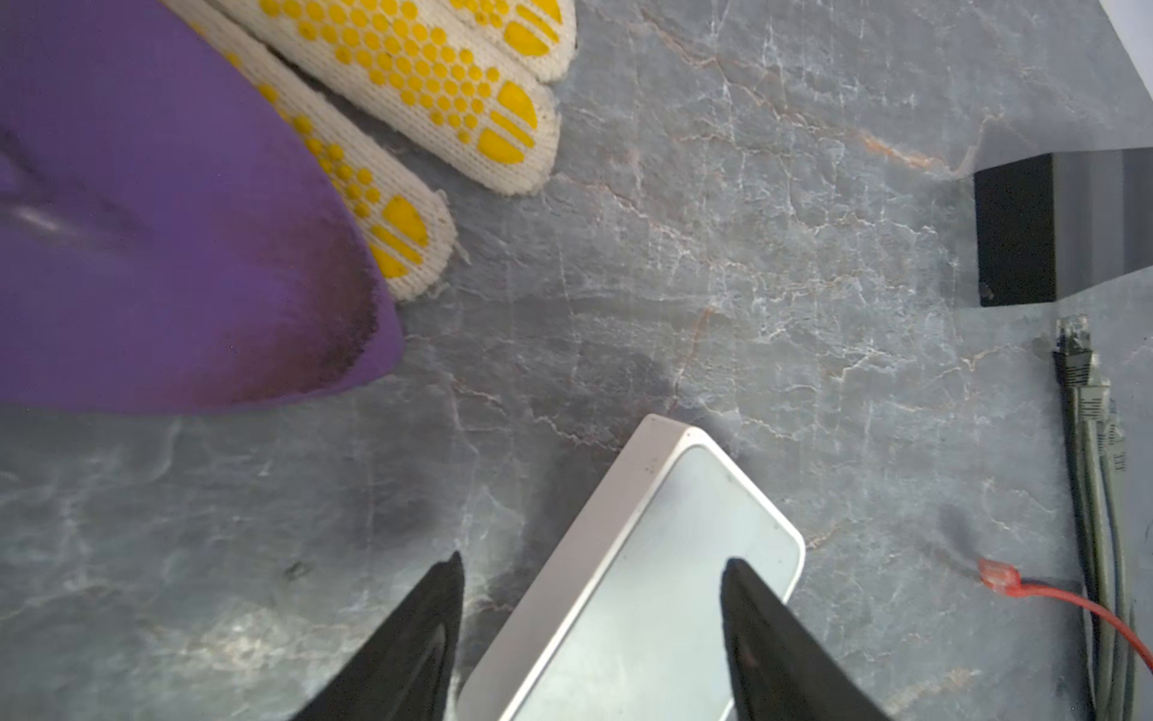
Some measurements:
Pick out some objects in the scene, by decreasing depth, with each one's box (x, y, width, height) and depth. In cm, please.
red ethernet cable: [978, 558, 175, 114]; 23.8 cm
white rectangular box: [456, 415, 349, 306]; 10.8 cm
white yellow work glove: [162, 0, 413, 301]; 10.1 cm

